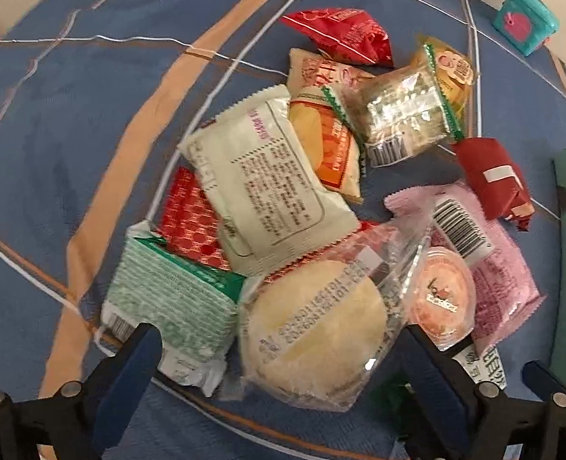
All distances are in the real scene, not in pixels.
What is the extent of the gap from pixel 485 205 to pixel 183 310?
0.534 ft

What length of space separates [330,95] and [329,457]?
0.634ft

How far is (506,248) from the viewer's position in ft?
0.42

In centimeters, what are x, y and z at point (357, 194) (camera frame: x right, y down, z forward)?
(4.0, -1.9, 15.7)

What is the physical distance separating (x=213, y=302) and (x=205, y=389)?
0.146ft

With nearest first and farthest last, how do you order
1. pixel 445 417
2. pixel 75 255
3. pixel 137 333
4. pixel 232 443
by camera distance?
pixel 445 417 → pixel 137 333 → pixel 232 443 → pixel 75 255

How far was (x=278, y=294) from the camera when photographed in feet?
0.32

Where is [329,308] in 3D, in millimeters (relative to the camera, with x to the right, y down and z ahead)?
(15, 25, 93)

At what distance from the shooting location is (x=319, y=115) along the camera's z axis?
157mm

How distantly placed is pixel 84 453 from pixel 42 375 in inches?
5.02

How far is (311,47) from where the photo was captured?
0.736 feet

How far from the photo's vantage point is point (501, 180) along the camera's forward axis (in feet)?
0.46

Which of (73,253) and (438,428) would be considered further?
(73,253)

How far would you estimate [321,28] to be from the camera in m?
0.18

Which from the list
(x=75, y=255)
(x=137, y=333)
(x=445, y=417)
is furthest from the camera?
(x=75, y=255)

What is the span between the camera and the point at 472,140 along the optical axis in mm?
161

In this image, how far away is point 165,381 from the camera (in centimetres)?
12.3

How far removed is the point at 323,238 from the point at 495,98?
0.921 ft

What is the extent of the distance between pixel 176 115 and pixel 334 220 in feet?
0.43

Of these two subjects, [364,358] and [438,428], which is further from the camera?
[364,358]

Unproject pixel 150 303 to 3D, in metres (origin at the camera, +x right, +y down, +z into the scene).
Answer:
(-0.054, 0.030, 0.111)

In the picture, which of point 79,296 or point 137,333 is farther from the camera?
point 79,296

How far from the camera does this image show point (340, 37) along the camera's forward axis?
6.96 inches
